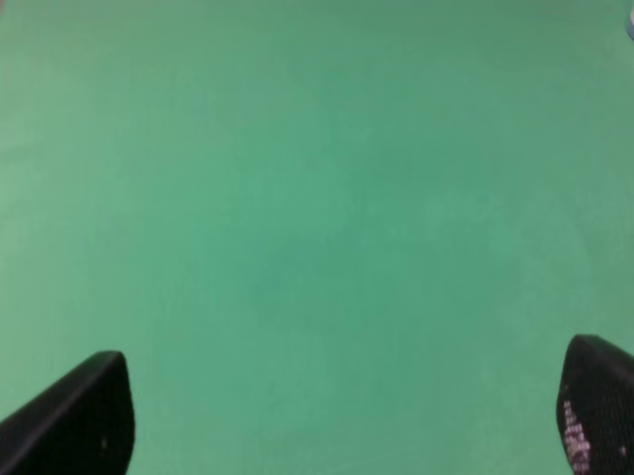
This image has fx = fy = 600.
depth to the point at 519,411 - 348 millimetres
the point at 234,457 range from camera - 330 millimetres
direct distance the point at 201,242–the point at 234,457 - 141 millimetres
the point at 346,327 distance from lens - 373 millimetres
shallower of the point at 201,242 and the point at 332,62 - the point at 201,242
